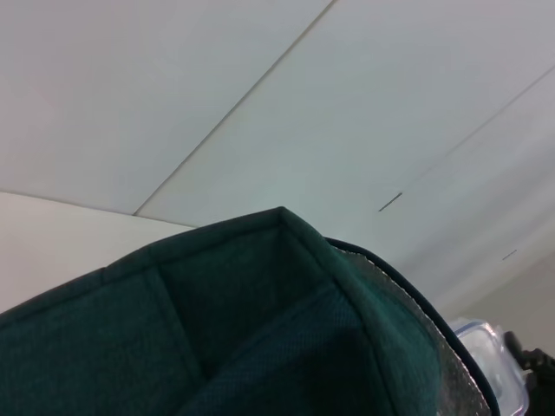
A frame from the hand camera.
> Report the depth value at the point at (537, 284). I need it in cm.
159.7cm
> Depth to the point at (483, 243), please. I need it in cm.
115.2cm
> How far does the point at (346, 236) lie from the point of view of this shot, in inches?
31.0in
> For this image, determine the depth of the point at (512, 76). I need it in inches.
24.5in
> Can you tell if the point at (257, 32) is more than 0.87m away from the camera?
no
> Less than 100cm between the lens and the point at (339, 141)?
yes
